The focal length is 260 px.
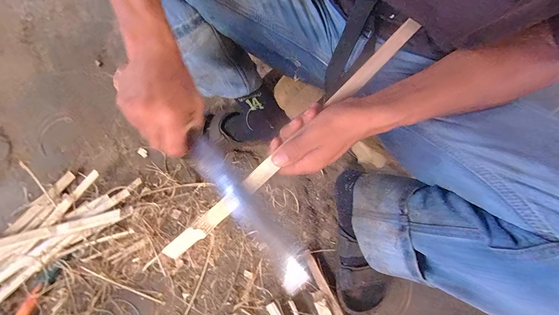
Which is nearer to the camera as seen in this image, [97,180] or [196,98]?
[196,98]

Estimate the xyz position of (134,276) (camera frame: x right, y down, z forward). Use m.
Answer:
(-0.304, 0.249, 0.550)

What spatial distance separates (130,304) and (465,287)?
0.590 meters

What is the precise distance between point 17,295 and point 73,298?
0.395 feet

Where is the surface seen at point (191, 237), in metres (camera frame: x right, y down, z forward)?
(-0.092, 0.083, 0.274)

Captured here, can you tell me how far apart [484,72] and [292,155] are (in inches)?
8.58

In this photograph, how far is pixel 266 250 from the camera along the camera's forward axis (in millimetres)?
558

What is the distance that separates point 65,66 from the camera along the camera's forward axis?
2.514 feet

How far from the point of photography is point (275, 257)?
21.85 inches

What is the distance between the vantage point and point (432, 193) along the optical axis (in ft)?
1.151

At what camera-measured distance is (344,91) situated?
0.978 ft

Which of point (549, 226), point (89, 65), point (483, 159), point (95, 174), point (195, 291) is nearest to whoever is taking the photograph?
point (549, 226)

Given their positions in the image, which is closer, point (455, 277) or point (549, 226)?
point (549, 226)

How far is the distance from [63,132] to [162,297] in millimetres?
499

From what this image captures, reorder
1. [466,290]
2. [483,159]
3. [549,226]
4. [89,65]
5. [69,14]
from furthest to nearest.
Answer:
[69,14]
[89,65]
[466,290]
[483,159]
[549,226]

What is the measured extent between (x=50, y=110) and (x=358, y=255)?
2.813ft

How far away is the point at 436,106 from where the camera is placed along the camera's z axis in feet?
0.905

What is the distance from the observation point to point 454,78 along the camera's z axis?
0.268 metres

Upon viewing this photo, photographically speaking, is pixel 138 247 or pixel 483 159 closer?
pixel 483 159

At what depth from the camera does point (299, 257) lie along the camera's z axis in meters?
0.555

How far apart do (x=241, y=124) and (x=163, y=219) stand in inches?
10.85

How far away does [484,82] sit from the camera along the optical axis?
0.279 m

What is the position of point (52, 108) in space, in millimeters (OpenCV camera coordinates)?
(-615, -134, 710)
